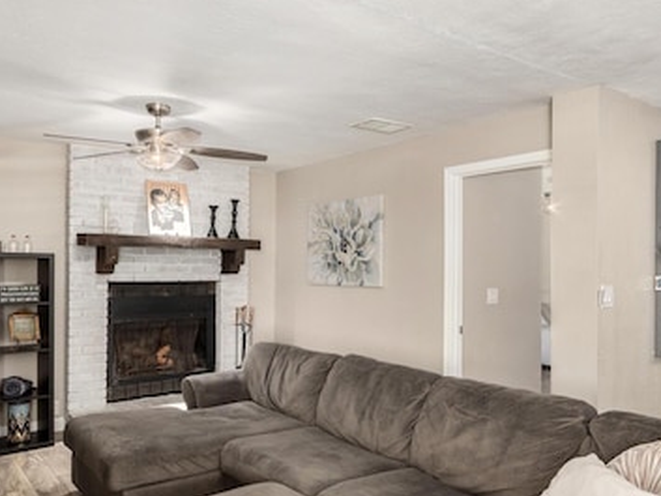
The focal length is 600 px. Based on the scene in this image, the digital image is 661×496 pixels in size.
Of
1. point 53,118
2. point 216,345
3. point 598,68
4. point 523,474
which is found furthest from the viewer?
point 216,345

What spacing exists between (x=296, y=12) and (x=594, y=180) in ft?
5.88

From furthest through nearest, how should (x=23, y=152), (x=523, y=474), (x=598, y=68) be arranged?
(x=23, y=152) → (x=598, y=68) → (x=523, y=474)

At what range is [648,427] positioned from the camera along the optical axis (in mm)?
2038

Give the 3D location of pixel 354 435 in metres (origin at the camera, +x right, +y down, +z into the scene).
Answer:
(0.12, 0.96, 3.05)

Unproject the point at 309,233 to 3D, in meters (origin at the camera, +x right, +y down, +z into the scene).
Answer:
(-0.19, -0.13, 5.49)

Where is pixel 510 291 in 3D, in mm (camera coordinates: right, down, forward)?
(1382, 334, 4608)

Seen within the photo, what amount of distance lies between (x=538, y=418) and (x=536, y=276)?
8.83ft

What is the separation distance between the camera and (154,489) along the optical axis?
2.94m

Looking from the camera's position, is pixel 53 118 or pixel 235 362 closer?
pixel 53 118

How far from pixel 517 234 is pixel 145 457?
318 centimetres

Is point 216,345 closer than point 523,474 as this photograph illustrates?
No

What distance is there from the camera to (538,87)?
125 inches

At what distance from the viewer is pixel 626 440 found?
2.04m

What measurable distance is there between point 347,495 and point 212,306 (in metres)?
3.37

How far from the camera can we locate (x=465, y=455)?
8.05 ft

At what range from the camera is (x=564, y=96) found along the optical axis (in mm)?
3266

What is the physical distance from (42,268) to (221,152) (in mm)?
1857

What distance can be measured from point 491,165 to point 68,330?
11.3ft

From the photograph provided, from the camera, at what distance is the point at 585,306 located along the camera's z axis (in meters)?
3.13

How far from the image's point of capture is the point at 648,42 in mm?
2549

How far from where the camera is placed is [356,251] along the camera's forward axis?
4913 millimetres
